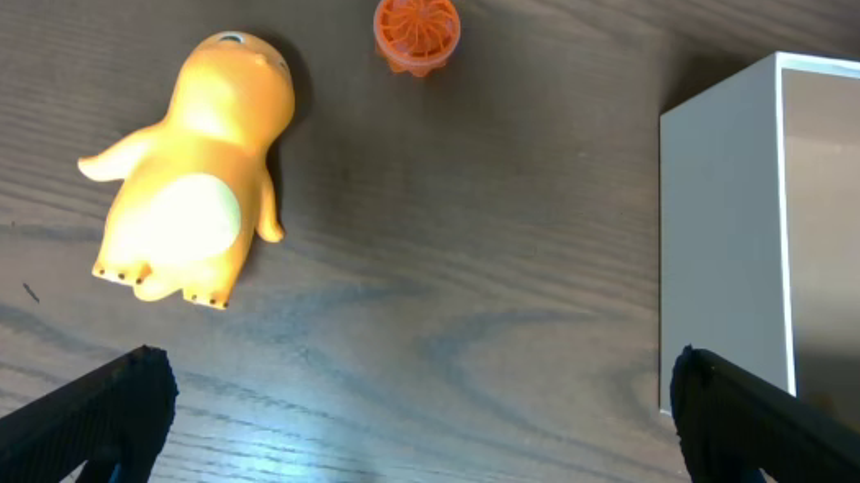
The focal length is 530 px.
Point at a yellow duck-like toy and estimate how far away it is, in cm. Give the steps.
Pixel: (192, 205)
Opposite edges: (172, 292), (194, 51)
Apparent span = √((194 − 172)² + (292 − 51)²) = 242 px
Real span ≈ 11.6 cm
Distance = focal length × real span / apparent span = 530 × 11.6 / 242 = 25.4 cm
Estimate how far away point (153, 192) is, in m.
0.24
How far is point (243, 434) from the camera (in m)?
0.29
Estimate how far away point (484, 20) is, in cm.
34.7
